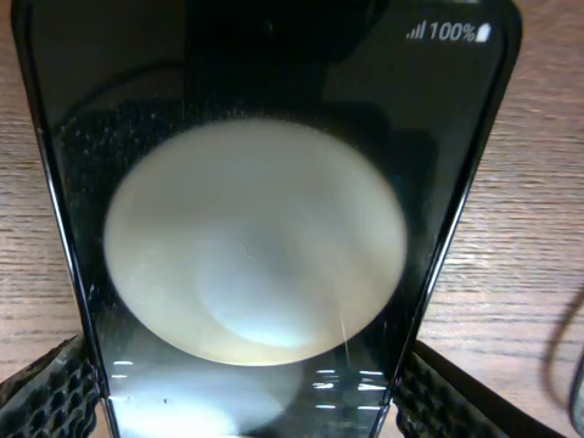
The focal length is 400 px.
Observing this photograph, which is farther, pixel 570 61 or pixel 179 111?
pixel 570 61

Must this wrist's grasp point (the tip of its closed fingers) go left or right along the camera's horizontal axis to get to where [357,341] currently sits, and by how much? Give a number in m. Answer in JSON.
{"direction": "right", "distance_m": 0.024}

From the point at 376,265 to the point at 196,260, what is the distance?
3.5cm

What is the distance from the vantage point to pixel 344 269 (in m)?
0.08

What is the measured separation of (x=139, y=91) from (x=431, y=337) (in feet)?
0.44

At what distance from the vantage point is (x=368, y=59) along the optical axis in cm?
6.2

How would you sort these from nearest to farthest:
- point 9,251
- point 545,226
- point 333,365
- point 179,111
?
point 179,111, point 333,365, point 9,251, point 545,226

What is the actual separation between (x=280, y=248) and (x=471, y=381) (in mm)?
43

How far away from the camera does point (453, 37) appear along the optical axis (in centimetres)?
6.1

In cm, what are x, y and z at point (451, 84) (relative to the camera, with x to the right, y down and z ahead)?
(2.5, -2.1, 6.5)

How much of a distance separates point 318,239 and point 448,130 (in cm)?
2.9

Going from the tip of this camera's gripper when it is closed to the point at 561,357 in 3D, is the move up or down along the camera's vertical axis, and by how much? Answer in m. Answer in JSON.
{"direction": "down", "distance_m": 0.021}

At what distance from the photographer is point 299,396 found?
9.4 cm

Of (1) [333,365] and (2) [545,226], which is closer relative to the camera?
(1) [333,365]

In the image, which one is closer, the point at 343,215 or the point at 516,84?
the point at 343,215

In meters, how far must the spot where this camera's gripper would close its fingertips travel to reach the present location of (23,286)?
0.08

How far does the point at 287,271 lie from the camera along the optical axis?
0.251 ft

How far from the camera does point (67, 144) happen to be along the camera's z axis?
6.4cm

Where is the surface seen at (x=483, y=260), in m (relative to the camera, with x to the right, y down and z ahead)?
(0.063, 0.014, 0.136)

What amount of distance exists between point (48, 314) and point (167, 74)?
10.4 cm

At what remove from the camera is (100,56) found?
0.06m

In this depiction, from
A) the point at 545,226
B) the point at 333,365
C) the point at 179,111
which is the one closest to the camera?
the point at 179,111

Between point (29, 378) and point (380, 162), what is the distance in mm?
73

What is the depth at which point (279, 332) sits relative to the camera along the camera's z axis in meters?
0.08

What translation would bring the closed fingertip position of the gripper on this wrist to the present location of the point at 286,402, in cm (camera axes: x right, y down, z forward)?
(0.9, 1.0, 0.0)

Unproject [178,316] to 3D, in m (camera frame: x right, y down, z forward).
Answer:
(-0.024, 0.020, 0.080)

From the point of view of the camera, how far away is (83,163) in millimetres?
66
